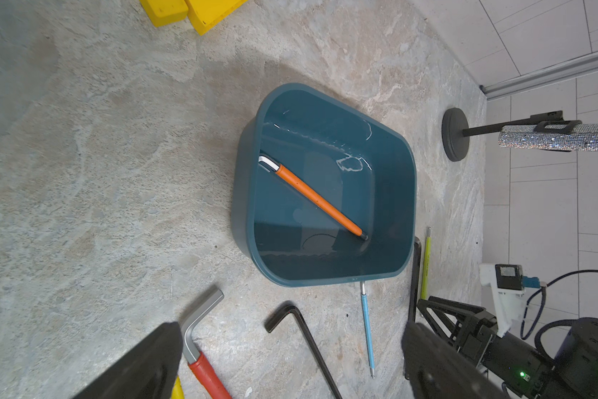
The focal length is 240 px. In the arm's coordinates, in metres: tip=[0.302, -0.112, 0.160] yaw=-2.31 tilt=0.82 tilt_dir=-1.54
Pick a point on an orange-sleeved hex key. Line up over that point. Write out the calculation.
Orange-sleeved hex key: pixel (285, 174)
Spot straight below the gripper: (192, 265)
Offset right in the image ≈ 0.087 m
Offset up in the image ≈ 0.080 m
Image right, in the arm's axes = (cos(yaw), sin(yaw)) = (cos(-2.31), sin(-2.31)) = (-0.674, -0.739)
Image up, in the arm's axes = (-sin(yaw), cos(yaw)) = (0.739, -0.674)
Move = offset right × image right + offset up × image up = 0.087 × (-0.674, -0.739) + 0.080 × (0.739, -0.674) = (0.000, -0.118) m
New position = tip + move = (0.302, -0.112) + (0.000, -0.118) = (0.302, -0.230) m
Distance to move = √(0.000² + (-0.118)²) = 0.118 m
Lined up before the move (within 0.02 m)? 0.118 ≥ 0.02, so no
